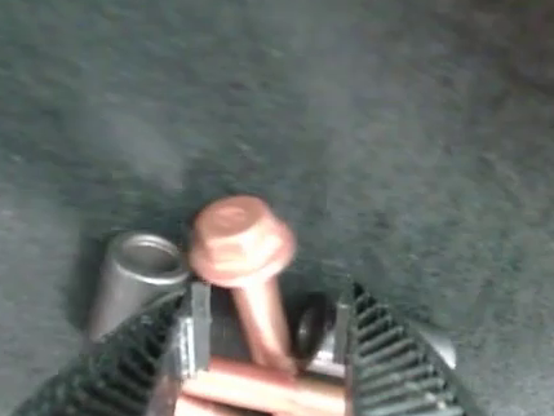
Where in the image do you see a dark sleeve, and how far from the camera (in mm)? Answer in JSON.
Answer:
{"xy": [138, 275], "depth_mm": 125}

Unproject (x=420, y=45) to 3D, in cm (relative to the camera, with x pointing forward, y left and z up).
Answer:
(11.6, -2.8, 3.2)

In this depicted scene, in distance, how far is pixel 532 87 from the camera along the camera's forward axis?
120 mm

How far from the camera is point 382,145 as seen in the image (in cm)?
12.6

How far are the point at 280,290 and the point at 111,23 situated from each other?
2.79 inches

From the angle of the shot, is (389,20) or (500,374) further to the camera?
(500,374)

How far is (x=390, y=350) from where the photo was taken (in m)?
0.104

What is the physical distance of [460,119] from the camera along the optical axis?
0.404ft

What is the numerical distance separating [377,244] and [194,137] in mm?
49

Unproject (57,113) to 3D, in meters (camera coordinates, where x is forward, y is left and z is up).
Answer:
(0.121, 0.046, 0.020)

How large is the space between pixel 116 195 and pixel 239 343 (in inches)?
1.94

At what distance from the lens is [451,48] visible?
11.6cm

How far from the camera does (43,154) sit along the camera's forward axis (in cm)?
12.6

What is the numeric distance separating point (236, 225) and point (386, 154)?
36 millimetres

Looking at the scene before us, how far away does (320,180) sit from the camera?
0.129 meters

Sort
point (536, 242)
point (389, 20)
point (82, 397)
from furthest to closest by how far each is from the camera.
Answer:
point (536, 242) > point (389, 20) > point (82, 397)

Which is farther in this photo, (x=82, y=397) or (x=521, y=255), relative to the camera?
(x=521, y=255)

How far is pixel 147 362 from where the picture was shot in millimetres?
101
